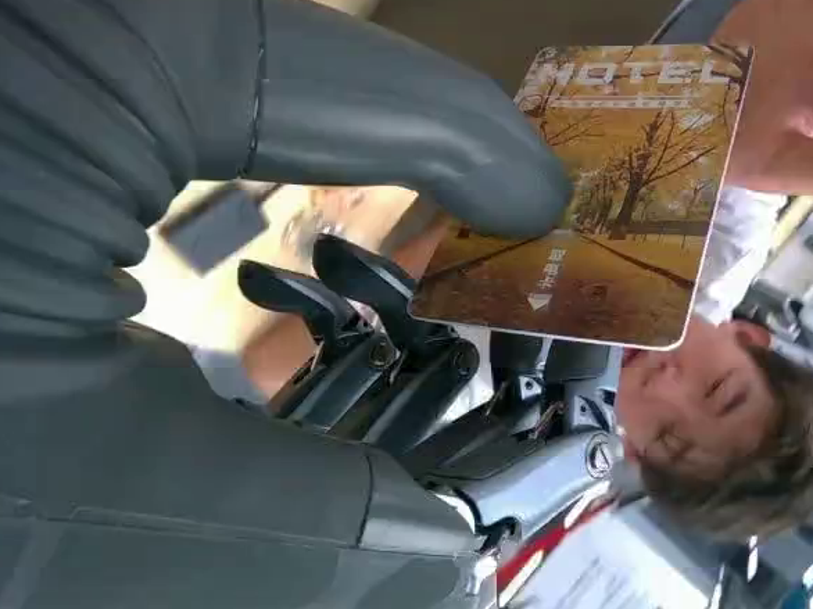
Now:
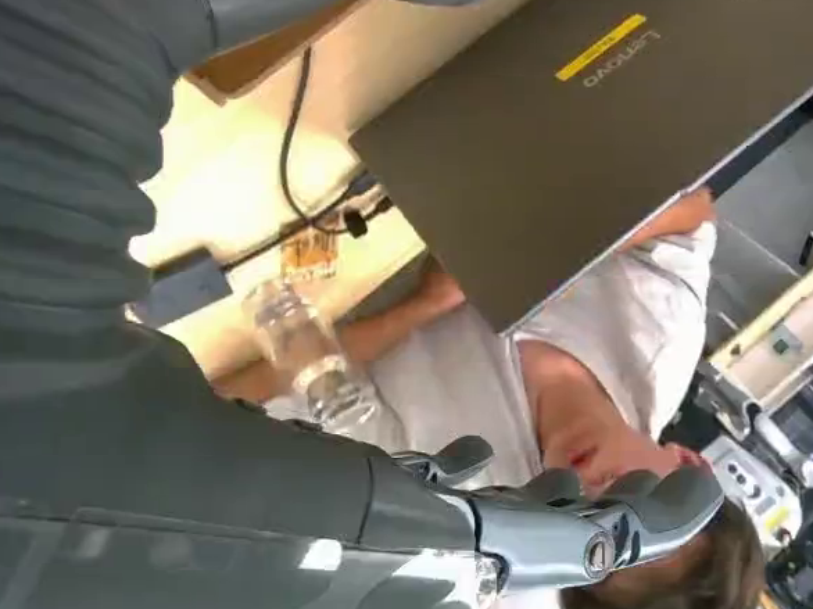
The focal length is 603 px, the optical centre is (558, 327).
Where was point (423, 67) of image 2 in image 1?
out of view
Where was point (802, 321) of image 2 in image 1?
out of view
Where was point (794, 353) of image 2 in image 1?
out of view
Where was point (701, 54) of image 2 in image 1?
out of view
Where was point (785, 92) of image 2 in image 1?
out of view
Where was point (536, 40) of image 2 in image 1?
out of view
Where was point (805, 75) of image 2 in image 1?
out of view
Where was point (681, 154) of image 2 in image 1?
out of view
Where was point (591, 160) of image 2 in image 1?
out of view
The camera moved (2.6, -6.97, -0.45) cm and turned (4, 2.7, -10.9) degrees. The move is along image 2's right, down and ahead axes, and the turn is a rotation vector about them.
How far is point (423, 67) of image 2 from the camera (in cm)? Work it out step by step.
Match in image 1: out of view, so can't triangulate
Estimated depth ≈ 46.8 cm
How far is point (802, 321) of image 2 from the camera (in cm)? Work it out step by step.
Match in image 1: out of view, so can't triangulate
Estimated depth ≈ 309.0 cm
